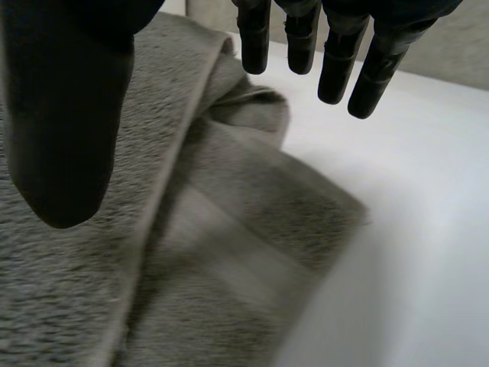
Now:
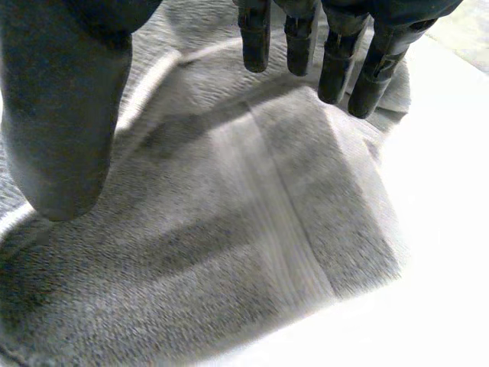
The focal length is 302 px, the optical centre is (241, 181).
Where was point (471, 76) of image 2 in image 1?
hidden
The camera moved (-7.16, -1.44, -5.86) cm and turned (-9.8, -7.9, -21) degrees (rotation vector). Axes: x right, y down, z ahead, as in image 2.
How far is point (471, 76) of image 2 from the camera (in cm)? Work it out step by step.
Match in image 1: hidden, so can't triangulate
Depth ≈ 55.1 cm
